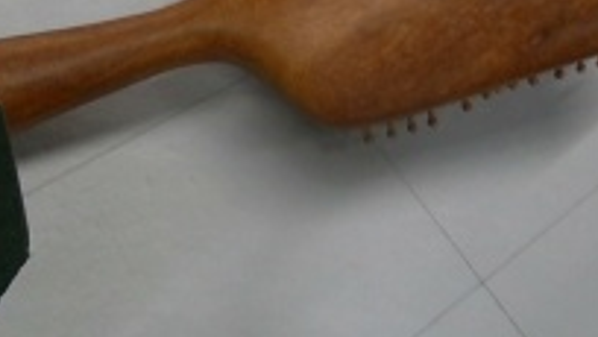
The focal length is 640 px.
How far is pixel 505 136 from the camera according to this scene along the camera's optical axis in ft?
0.685

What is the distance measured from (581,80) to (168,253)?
154mm

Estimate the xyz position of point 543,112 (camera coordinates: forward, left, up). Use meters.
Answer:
(0.215, -0.083, 0.019)

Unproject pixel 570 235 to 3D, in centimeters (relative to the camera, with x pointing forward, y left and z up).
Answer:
(20.0, -8.6, -2.1)

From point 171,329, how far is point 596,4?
0.144 meters

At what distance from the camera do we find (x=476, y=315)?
0.185 meters

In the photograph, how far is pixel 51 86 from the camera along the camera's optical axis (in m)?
0.165

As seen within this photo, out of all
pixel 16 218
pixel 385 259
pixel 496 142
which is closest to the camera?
pixel 16 218

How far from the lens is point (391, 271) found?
0.185 metres

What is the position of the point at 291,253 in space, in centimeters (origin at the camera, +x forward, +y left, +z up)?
(18.1, 0.2, -2.4)

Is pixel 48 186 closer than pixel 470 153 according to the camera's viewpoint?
Yes

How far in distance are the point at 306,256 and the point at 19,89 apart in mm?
89

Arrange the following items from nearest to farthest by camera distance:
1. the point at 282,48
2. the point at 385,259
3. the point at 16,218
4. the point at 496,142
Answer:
the point at 16,218 < the point at 282,48 < the point at 385,259 < the point at 496,142

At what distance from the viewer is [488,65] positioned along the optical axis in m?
0.168

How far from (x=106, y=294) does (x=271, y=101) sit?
7.5 cm

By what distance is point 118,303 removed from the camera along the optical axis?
167 millimetres

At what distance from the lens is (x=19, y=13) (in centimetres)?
19.3

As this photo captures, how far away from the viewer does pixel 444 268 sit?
188mm

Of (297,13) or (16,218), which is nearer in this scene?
(16,218)

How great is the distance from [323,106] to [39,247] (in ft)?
0.276

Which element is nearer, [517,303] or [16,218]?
[16,218]

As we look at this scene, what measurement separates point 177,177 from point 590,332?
0.432 ft

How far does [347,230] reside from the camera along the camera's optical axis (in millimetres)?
187
